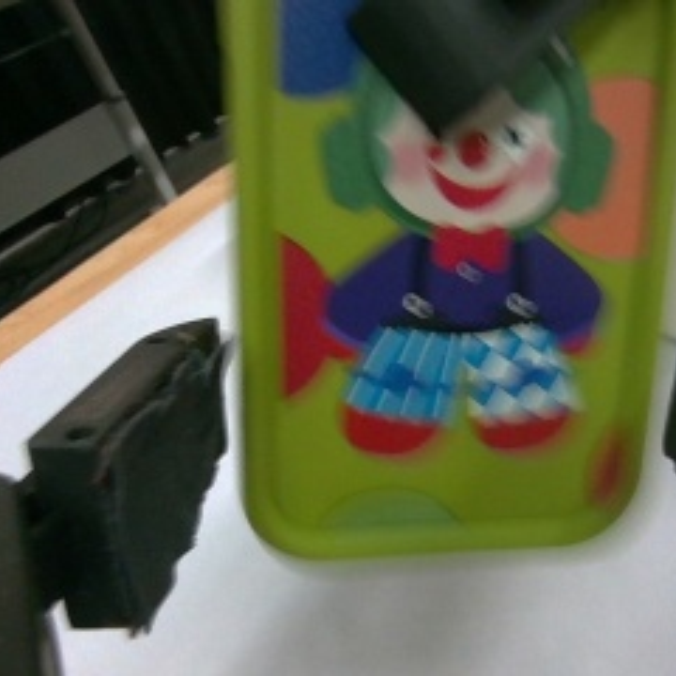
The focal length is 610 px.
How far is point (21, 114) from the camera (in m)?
1.771
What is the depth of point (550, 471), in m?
0.110
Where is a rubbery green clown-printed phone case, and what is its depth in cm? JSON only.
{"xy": [452, 277], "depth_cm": 10.1}
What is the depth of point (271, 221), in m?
0.097
